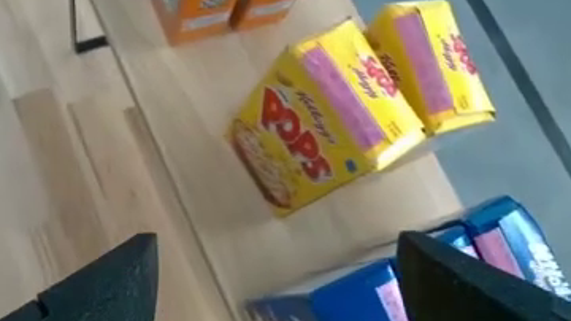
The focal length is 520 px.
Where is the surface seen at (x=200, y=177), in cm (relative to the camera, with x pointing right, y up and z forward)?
(-5.7, -1.1, 34.0)

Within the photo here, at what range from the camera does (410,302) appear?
0.332 feet

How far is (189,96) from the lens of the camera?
0.354 meters

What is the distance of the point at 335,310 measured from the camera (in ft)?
0.719

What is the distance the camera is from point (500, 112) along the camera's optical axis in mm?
1812

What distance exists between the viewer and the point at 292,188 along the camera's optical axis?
31.2 centimetres

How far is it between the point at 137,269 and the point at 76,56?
45.3 centimetres

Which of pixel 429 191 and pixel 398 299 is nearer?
pixel 398 299

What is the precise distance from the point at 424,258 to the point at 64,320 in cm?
6.1

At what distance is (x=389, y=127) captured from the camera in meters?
0.246

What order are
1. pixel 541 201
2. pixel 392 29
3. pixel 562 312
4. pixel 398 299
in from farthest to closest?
pixel 541 201, pixel 392 29, pixel 398 299, pixel 562 312

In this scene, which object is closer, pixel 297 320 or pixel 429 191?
pixel 297 320

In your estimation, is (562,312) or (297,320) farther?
(297,320)

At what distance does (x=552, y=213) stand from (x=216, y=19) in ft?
5.545

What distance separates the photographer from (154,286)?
0.099m

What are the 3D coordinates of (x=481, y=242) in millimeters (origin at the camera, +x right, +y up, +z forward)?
(91, -38, 250)

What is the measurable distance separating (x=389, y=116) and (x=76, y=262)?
0.314m

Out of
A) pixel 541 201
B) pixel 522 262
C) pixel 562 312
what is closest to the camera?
pixel 562 312

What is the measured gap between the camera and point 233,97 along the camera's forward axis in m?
0.365

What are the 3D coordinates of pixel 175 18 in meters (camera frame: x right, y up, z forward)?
(-0.073, 0.093, 0.332)

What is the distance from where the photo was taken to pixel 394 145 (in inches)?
9.66

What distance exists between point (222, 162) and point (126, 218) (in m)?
0.158

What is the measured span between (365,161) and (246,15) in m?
0.166
